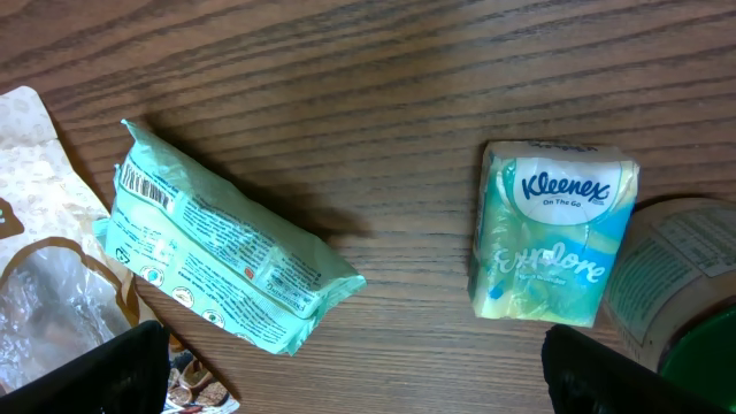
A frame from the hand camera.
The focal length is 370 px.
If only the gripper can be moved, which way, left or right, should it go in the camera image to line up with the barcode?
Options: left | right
left

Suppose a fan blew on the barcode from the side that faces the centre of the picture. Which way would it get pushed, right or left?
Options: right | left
left

